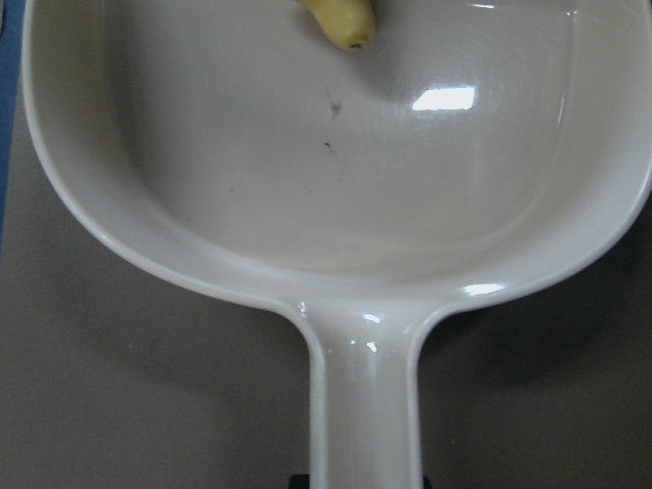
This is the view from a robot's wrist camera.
### Of point (554,271) and point (425,122), which lies nearer to the camera?
Point (554,271).

### Calculate the distance from point (419,132) to point (252,102). Report lengths in meters. No need to be exact.
0.07 m.

### Estimate depth: point (437,170). Report lengths in meters. No need to be exact.
0.20 m.

### Roughly how far is point (425,122) from point (60,406) in the actual scene (meters)? No need to be exact.
0.19 m.

### How far away does point (2,36) sit from the point where this was shot (meters)? No need to be exact.
0.20 m.

### Please compute the straight-line distance between point (437,170) and point (2,36). Report lengths in meters. No need to be exact.
0.19 m.

### In this picture, how far from the camera is point (252,102) (meters)? No need to be exact.
0.20 m.

### Find the distance between point (60,406) and the camera. Report lengths in meters. No need to be exact.
0.19 m.

